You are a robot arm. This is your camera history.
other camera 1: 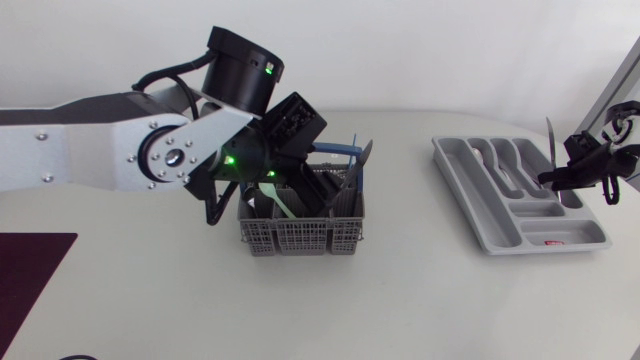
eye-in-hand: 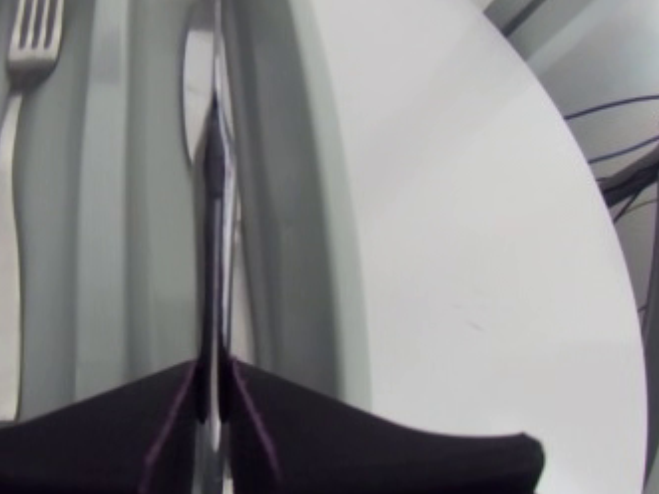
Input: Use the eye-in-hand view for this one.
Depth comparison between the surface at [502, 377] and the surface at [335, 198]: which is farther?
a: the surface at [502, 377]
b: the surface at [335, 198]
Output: a
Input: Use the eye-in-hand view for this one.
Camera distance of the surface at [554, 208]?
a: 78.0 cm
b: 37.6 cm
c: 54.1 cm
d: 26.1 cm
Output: d
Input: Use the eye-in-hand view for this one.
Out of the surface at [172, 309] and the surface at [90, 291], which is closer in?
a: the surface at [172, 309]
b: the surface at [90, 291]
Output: b
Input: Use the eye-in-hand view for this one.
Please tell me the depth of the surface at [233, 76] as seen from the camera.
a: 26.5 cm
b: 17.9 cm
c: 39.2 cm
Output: b
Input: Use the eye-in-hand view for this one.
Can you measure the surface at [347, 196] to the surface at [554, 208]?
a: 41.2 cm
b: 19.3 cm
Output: b
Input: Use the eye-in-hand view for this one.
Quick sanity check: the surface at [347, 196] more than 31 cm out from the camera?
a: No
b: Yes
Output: a
